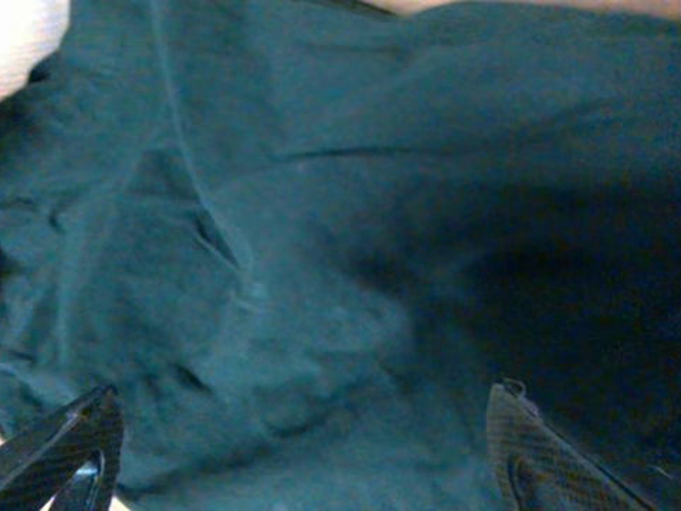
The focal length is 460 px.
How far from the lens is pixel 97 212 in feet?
0.870

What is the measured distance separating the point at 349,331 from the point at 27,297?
222mm

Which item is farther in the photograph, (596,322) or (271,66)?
(271,66)

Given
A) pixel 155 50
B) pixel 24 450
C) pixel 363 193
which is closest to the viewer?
pixel 24 450

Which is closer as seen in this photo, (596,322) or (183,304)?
(596,322)

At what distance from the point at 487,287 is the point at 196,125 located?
0.531ft

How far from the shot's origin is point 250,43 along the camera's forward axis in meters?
0.240

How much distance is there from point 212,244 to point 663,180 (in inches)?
7.41

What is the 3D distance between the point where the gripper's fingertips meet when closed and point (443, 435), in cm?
10.2

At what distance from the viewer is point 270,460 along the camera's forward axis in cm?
20.0

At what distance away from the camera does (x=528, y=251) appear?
178mm

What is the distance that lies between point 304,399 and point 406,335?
0.051m

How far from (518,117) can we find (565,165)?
1.00 inches

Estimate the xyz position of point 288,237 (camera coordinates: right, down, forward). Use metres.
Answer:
(-0.024, -0.008, 0.205)

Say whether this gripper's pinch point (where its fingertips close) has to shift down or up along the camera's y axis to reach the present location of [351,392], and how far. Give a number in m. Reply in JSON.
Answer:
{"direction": "down", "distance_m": 0.022}

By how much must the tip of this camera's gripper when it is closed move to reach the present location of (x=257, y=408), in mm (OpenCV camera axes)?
(-29, 33, 108)

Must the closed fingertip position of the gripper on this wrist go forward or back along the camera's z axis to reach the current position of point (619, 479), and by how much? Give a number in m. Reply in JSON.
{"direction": "back", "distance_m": 0.029}

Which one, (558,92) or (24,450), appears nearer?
(24,450)

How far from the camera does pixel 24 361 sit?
26.9 centimetres

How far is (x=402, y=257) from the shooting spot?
0.632 feet

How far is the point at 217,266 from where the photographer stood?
0.232m

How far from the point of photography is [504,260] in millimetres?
181

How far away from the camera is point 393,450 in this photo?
184 millimetres

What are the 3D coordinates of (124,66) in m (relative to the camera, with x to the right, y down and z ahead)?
(-0.137, -0.120, 0.279)

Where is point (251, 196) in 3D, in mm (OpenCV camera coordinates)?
(-43, -28, 219)

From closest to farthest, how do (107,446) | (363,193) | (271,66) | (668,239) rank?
1. (107,446)
2. (668,239)
3. (363,193)
4. (271,66)

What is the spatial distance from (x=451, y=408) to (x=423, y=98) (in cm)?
12.5
